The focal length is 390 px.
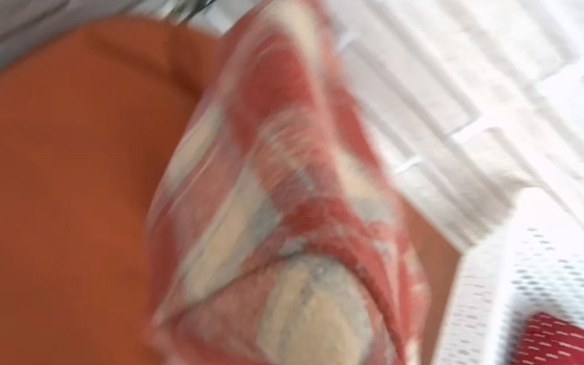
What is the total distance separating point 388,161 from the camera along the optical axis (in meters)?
0.438

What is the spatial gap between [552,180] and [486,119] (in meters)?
0.088

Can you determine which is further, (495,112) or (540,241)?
(540,241)

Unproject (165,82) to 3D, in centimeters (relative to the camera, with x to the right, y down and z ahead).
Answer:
(-9.6, -7.4, 31.7)

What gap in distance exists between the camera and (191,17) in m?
0.396

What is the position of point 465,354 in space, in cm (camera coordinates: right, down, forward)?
(14.1, 12.9, 30.2)

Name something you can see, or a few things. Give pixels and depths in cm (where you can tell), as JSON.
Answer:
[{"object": "plaid skirt", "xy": [286, 201]}, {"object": "flat rust-orange skirt", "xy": [3, 230], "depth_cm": 25.4}]

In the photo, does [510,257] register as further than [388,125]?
No

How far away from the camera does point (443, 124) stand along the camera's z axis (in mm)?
370

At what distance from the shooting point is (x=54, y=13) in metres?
0.297

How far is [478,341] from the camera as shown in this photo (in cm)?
28.9

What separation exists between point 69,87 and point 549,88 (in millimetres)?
363

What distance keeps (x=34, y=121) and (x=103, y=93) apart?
0.044m

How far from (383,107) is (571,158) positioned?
182 mm

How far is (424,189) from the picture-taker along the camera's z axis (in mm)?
435

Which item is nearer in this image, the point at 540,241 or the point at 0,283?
the point at 0,283

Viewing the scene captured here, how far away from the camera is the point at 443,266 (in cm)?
41.4

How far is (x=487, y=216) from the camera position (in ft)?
1.348
